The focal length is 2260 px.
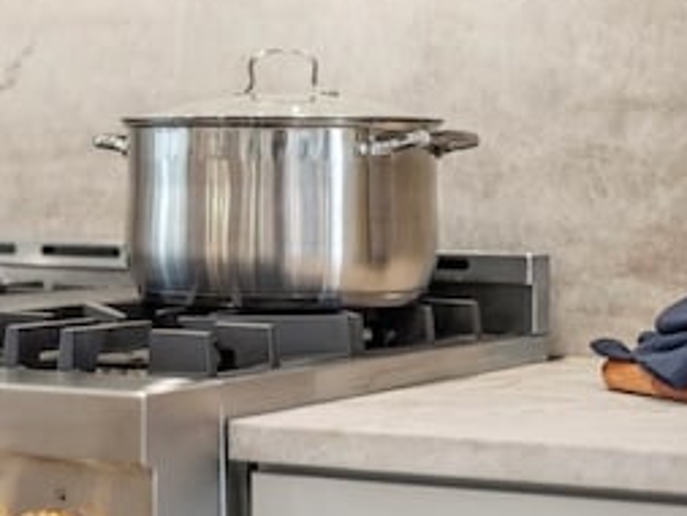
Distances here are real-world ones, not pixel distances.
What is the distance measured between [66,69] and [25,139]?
0.10m

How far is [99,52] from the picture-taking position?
264cm

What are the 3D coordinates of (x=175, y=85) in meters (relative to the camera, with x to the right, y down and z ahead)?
(-0.19, -0.20, 2.60)

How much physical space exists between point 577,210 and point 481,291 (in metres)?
0.13

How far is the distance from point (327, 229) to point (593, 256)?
44cm

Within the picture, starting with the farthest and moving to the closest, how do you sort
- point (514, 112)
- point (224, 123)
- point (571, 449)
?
point (514, 112) > point (224, 123) > point (571, 449)

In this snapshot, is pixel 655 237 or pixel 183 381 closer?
pixel 183 381

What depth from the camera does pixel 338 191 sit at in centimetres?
206

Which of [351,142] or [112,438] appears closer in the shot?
[112,438]

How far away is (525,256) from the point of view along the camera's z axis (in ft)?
7.79

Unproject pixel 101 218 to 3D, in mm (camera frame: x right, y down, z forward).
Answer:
(-284, -46, 2646)

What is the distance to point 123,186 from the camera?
2.64m

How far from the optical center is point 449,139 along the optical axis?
6.96ft

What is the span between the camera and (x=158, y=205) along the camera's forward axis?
2099 mm

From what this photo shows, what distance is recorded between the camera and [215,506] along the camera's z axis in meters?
1.77

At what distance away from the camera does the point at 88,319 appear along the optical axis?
2.12 meters

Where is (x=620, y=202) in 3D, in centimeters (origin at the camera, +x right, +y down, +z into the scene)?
(29, -6, 237)

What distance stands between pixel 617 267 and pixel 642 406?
471 millimetres

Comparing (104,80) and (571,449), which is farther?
(104,80)

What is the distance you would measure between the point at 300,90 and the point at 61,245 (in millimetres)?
339

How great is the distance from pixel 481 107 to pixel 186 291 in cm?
50

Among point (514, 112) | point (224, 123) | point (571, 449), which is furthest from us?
point (514, 112)

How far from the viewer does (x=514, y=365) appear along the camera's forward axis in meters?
2.27
